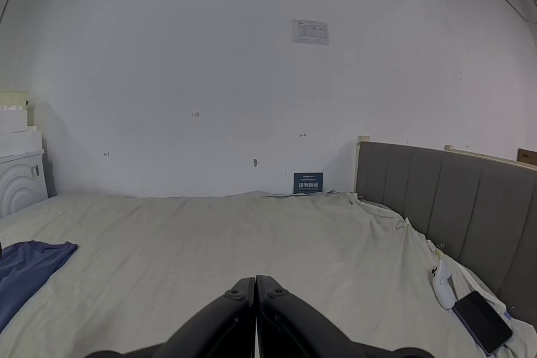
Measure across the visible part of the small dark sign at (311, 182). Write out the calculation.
True span ≈ 17.4 cm
Endpoints: (293, 183), (322, 182)
Apparent span = √((322 - 293)² + (183 - 182)²) = 29 px
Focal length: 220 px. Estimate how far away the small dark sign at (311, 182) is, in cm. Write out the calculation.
Distance from the camera = focal length × true span / apparent span = 220 × 17.4 / 29 = 132.0 cm
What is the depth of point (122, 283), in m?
0.420
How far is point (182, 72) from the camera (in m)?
1.089
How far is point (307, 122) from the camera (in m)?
1.175
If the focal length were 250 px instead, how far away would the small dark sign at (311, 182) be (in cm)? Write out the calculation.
Distance from the camera = focal length × true span / apparent span = 250 × 17.4 / 29 = 150.0 cm
